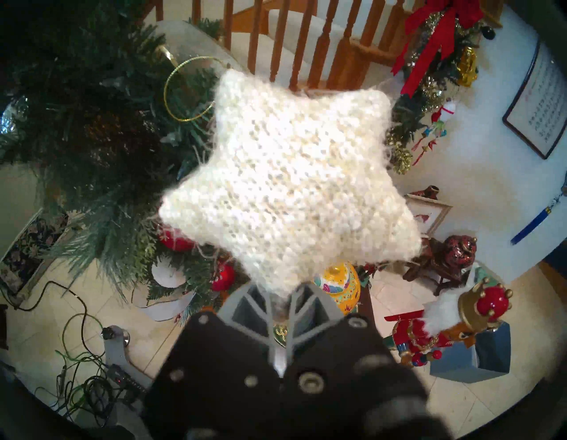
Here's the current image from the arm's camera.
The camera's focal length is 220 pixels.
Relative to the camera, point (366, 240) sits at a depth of 85 millimetres.
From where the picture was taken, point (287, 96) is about 79 millimetres away.
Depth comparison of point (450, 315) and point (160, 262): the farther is point (160, 262).
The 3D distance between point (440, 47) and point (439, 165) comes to 688 millimetres.
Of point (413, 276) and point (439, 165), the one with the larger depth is point (413, 276).
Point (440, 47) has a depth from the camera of 500 millimetres.
